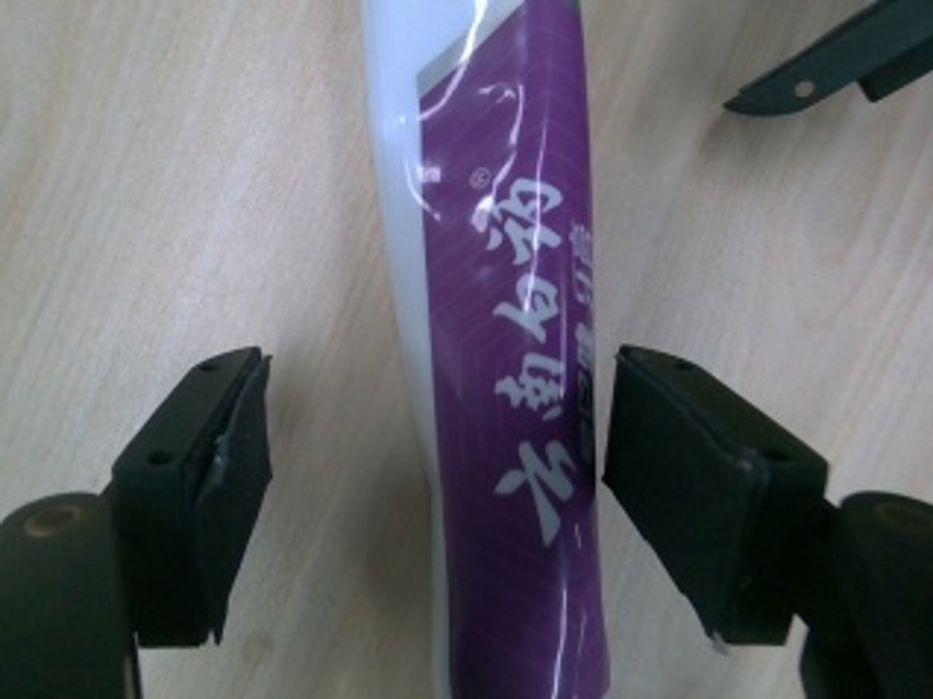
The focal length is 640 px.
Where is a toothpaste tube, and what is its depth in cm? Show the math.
Position in the image: (506, 365)
Endpoints: (406, 356), (593, 345)
Span in pixels = √((593 - 406)² + (356 - 345)²) = 187 px
Physical span ≈ 2.8 cm
Depth = focal length · physical span / span in pixels = 640 · 2.8 / 187 = 9.6 cm
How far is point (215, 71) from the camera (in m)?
0.119
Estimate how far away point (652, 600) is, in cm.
12.6
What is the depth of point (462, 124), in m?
0.100
